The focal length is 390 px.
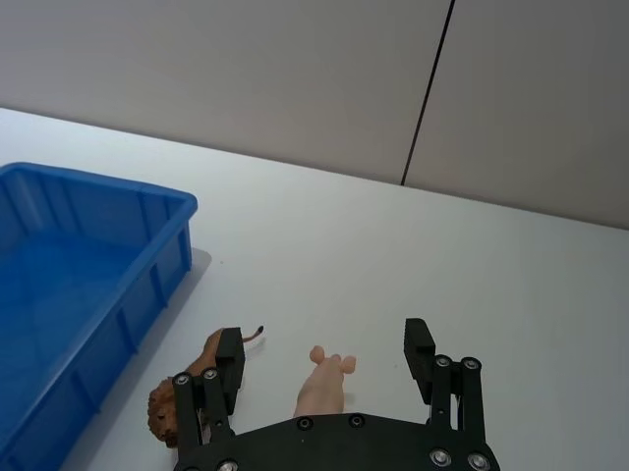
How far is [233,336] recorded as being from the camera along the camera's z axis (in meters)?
0.162

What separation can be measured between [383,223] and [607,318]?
0.775 feet

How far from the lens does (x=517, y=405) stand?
28.7 centimetres

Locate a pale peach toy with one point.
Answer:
(322,388)

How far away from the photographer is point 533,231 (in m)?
0.470

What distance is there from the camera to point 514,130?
0.458m

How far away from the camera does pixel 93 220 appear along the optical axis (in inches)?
14.16

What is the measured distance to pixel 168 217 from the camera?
0.343 metres

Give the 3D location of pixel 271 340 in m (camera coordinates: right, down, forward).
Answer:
(-0.033, 0.084, 0.311)

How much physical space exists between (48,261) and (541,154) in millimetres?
543

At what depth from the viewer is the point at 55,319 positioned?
0.301 meters

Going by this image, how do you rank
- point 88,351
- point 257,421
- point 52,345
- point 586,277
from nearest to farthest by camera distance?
point 88,351, point 257,421, point 52,345, point 586,277

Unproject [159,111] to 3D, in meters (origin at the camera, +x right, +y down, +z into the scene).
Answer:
(-0.214, -0.175, 0.539)

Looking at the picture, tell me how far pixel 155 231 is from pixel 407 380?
0.829 ft

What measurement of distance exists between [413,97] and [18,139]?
20.33 inches

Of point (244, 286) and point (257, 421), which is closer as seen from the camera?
point (257, 421)

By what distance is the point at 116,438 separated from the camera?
0.240 m

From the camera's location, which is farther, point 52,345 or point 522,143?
point 522,143
